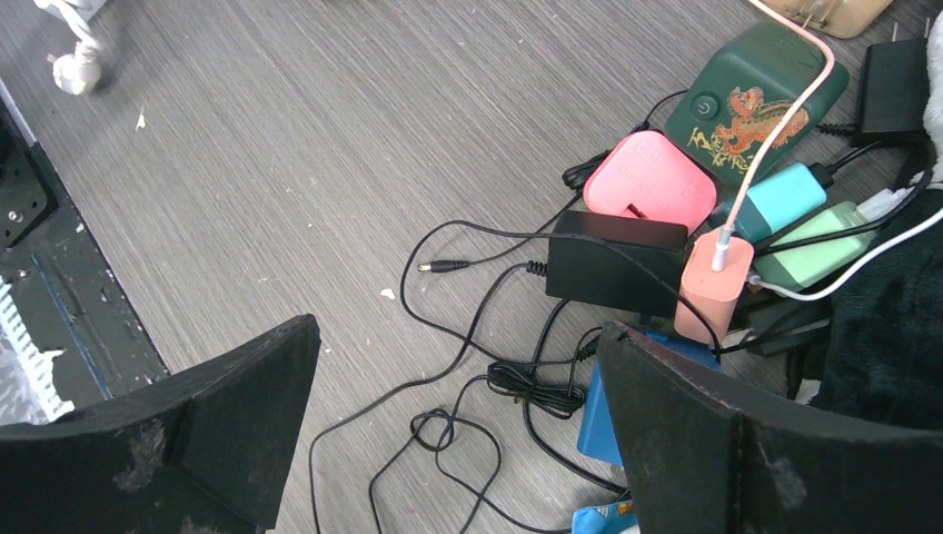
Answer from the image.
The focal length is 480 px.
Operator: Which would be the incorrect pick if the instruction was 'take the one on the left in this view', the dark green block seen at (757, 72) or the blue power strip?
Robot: The dark green block
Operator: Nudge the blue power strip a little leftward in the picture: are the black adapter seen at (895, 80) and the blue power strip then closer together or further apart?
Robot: Further apart
